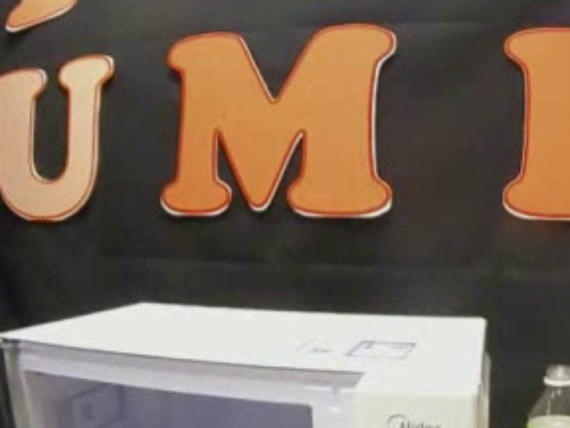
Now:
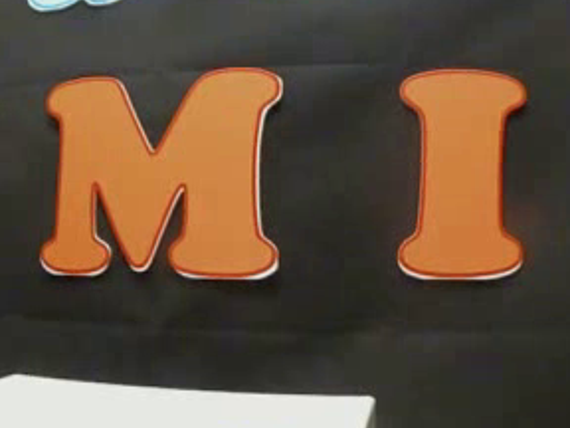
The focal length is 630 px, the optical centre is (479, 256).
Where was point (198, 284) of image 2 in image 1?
[315, 222]
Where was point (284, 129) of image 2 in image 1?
[396, 81]
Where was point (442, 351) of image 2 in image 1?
[543, 286]
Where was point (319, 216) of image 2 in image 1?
[430, 161]
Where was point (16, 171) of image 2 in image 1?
[132, 122]
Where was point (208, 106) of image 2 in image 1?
[326, 59]
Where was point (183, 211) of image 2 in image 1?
[301, 155]
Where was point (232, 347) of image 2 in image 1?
[346, 282]
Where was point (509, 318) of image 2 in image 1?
out of view
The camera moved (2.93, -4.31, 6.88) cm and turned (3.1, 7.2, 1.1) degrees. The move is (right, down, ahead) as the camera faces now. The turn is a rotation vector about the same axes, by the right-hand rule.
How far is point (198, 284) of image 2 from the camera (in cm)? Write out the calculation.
Match in image 1: (315, 222)
Lens distortion: too large to triangulate
Depth by eye ≈ 78.7 cm
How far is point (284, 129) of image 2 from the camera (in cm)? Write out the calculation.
Match in image 1: (396, 81)
Lens distortion: too large to triangulate
Depth by eye ≈ 80.2 cm
